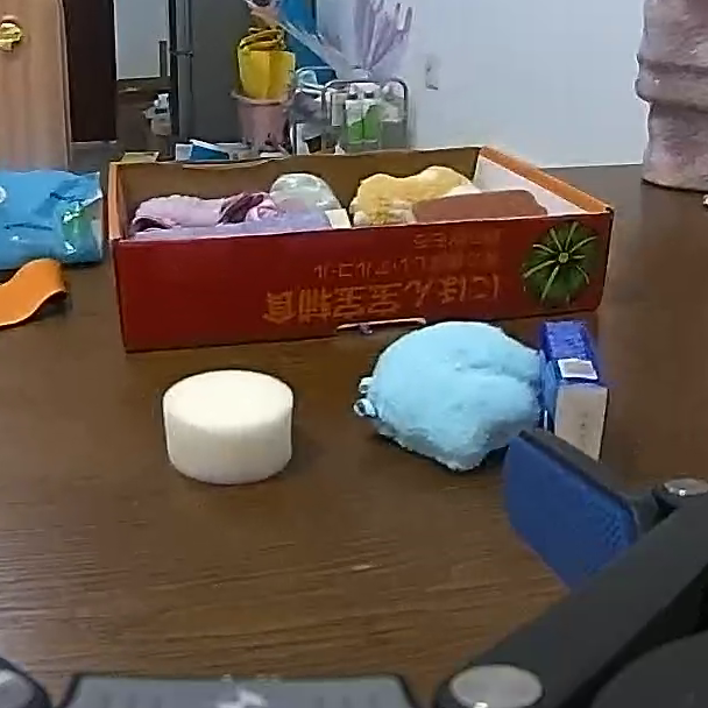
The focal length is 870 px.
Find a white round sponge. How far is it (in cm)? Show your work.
Pixel: (227, 424)
Opposite edges: (163, 427), (292, 427)
Apparent size = 292 - 163 = 129 px
Real size: about 5.7 cm
Distance = focal length * real size / apparent size = 870 * 5.7 / 129 = 38.4 cm
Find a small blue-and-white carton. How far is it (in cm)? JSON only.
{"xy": [573, 381], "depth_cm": 35.0}
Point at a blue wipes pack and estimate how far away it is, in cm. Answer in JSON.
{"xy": [18, 218], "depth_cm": 65.7}
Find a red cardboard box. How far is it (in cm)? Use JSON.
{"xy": [355, 299], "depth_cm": 52.6}
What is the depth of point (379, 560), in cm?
32.0
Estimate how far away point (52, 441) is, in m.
0.415
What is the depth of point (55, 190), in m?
0.678
